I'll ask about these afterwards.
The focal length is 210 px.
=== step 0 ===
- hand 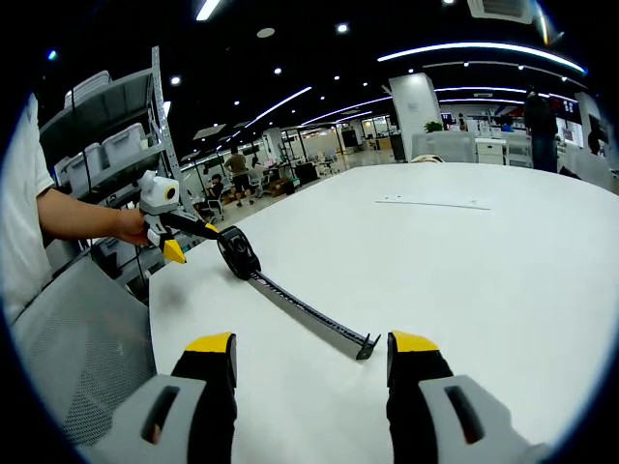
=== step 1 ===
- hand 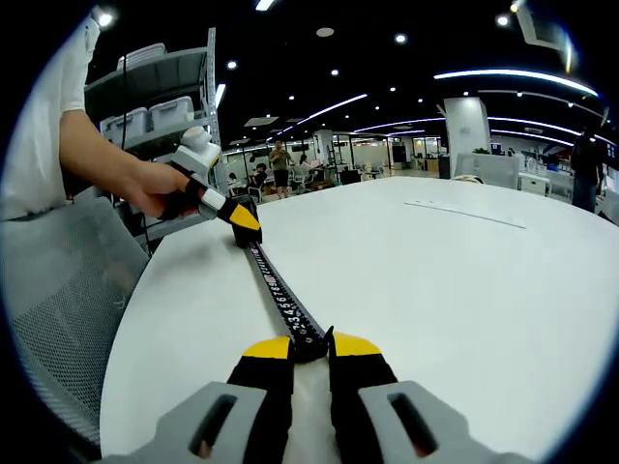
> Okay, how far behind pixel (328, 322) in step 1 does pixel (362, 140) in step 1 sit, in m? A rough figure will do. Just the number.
5.3
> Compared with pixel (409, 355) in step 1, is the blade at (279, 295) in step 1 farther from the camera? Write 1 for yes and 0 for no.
1
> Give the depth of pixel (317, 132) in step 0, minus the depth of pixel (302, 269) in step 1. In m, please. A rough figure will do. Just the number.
5.1
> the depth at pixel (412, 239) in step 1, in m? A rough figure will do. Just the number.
0.3
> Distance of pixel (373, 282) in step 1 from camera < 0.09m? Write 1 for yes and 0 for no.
0
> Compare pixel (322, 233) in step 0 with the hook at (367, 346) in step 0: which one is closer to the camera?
hook at (367, 346) in step 0
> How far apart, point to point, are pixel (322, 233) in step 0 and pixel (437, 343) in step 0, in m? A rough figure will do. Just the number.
0.3
